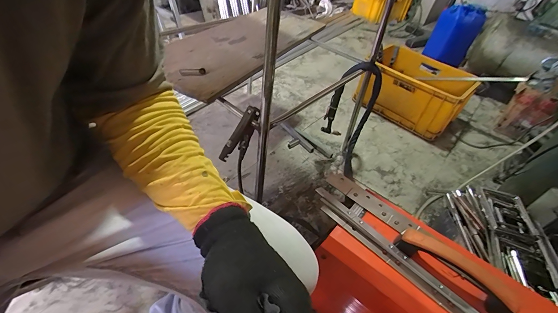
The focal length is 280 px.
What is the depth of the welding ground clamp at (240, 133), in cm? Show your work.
Endpoints: (257, 107), (225, 162)
True size ~ 15.9 cm
Size in pixels = sqrt((257 - 225)**2 + (162 - 107)**2) = 64 px
Depth = focal length * true size / size in pixels = 280 * 15.9 / 64 = 69.6 cm
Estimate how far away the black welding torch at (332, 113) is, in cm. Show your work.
Endpoints: (340, 86), (336, 135)
True size ~ 19.6 cm
Size in pixels = sqrt((340 - 336)**2 + (135 - 86)**2) = 49 px
Depth = focal length * true size / size in pixels = 280 * 19.6 / 49 = 112.0 cm
